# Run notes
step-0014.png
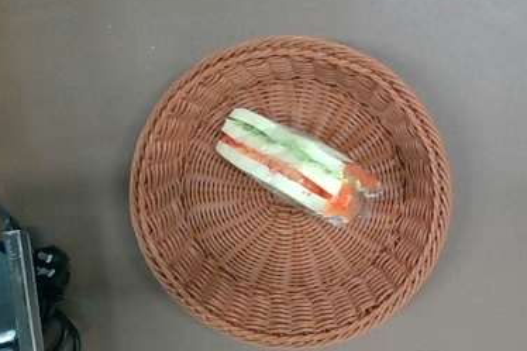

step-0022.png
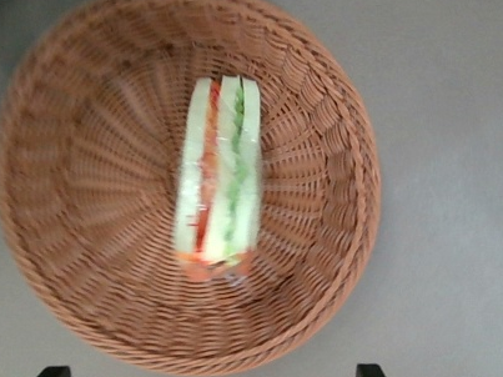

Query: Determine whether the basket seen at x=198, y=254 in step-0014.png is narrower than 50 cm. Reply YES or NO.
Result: YES
